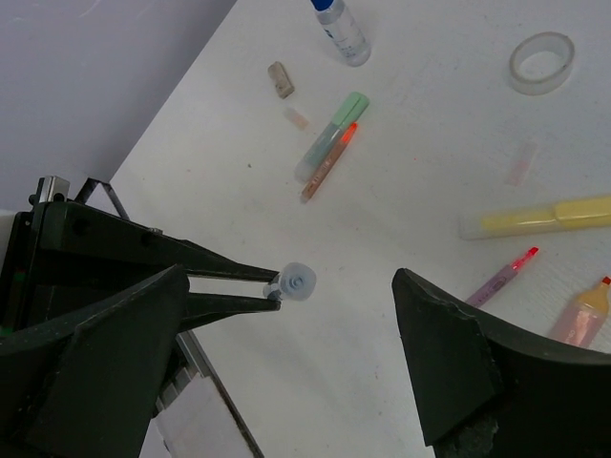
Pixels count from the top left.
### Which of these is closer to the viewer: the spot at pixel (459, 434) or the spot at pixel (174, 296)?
The spot at pixel (459, 434).

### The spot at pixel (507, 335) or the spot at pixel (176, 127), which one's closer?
The spot at pixel (507, 335).

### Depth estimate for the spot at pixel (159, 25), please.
59.9 cm.

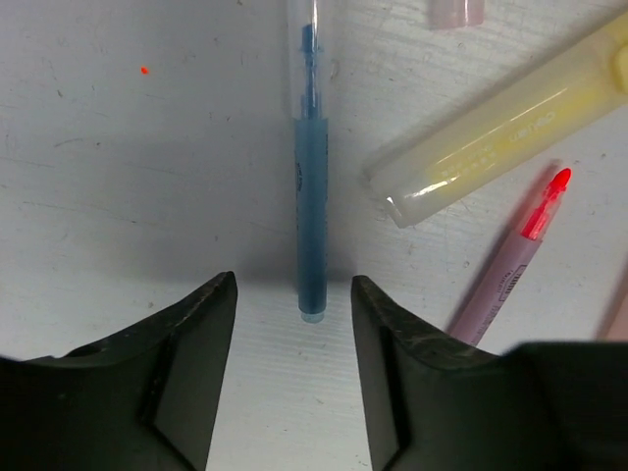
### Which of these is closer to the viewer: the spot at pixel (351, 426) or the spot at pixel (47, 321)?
The spot at pixel (47, 321).

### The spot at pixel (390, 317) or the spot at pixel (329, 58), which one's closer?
The spot at pixel (390, 317).

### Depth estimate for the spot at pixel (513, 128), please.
11.6 cm.

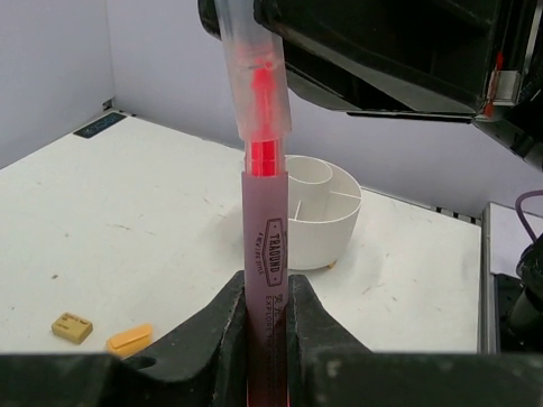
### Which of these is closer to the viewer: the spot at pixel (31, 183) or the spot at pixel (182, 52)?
The spot at pixel (31, 183).

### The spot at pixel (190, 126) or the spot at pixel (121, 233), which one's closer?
The spot at pixel (121, 233).

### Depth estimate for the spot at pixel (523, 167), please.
69.7 cm.

